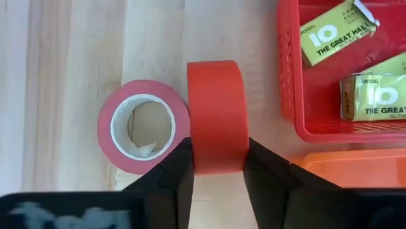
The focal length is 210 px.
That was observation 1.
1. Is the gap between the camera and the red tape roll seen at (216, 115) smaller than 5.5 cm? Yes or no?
no
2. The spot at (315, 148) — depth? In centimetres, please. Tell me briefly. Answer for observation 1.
The depth is 15.6 cm.
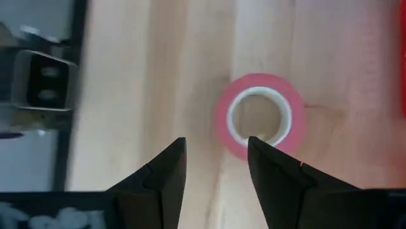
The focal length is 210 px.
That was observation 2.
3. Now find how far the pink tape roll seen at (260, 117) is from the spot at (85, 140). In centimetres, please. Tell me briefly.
Roughly 15.9 cm.
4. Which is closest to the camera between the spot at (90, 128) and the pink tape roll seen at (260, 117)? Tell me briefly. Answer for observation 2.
Closer: the pink tape roll seen at (260, 117)
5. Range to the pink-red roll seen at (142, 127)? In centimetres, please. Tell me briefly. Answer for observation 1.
The depth is 15.9 cm.
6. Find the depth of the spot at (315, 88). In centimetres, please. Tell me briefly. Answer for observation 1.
That's 15.6 cm.
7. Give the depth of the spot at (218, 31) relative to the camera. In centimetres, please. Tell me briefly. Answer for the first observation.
Roughly 16.2 cm.
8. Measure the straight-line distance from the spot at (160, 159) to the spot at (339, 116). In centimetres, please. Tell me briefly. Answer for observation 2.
Approximately 14.2 cm.
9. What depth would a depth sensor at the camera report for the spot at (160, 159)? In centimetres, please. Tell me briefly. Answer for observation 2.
Depth: 7.9 cm.
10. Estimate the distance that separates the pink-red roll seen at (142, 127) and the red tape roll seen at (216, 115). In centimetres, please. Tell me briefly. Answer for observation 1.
approx 8.7 cm
